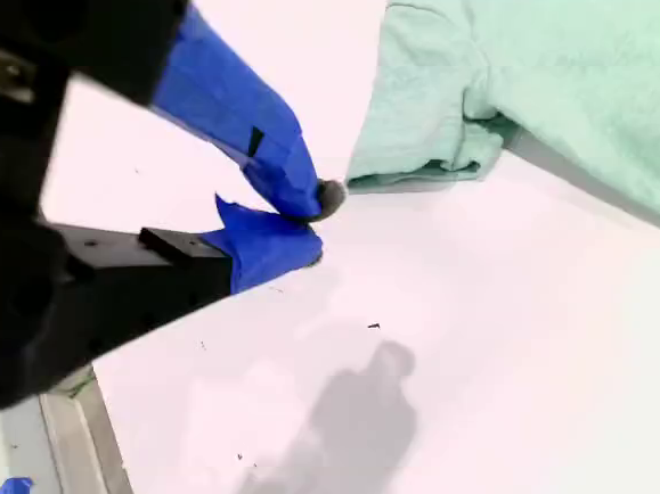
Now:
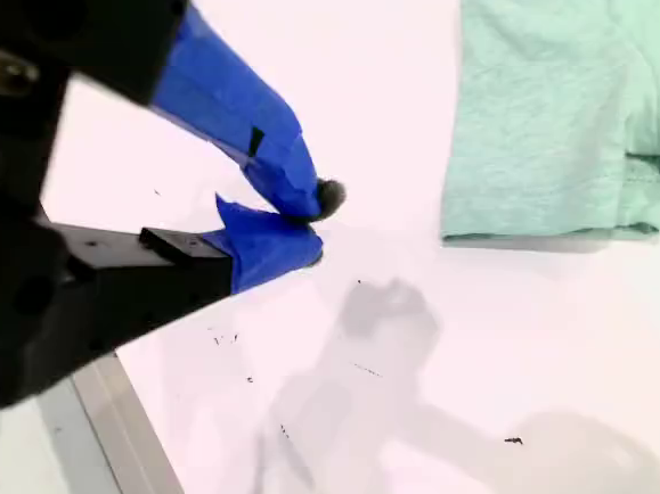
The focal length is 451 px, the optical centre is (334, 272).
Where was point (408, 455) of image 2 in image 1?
[299, 350]
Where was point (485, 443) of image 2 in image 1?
[355, 333]
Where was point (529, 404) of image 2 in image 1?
[389, 300]
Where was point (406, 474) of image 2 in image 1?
[295, 365]
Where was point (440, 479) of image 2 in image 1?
[319, 366]
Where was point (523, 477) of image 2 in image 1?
[378, 355]
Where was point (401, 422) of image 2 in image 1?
[297, 324]
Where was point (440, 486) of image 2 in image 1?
[319, 371]
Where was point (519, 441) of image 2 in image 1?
[379, 328]
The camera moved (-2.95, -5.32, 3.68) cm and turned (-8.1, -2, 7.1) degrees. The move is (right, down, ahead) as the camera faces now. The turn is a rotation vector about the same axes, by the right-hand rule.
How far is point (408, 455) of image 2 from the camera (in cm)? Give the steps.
Same point in image 1: (299, 350)
Lens distortion: small
Without the rotation = (299, 350) rotated by (8.1, 2, -7.1) degrees = (321, 288)
Parallax in y = 288 − 455 = -167 px
Pixels from centre = 288 − 272 = 16 px
Depth = (focal length × move down − pixels from centre × move ahead) / parallax = (451 × (-5.32) − 16 × 3.68) / (-167) = (-2399.32 − 58.88) / (-167) = -2458.2 / (-167) = 14.7 cm
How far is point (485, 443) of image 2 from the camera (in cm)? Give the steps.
Same point in image 1: (355, 333)
Lens distortion: small
Without the rotation = (355, 333) rotated by (8.1, 2, -7.1) degrees = (374, 265)
Parallax in y = 265 − 443 = -178 px
Pixels from centre = 265 − 272 = -7 px
Depth = (focal length × move down − pixels from centre × move ahead) / parallax = (451 × (-5.32) − (-7) × 3.68) / (-178) = (-2399.32 − (-25.76)) / (-178) = -2373.56 / (-178) = 13.3 cm
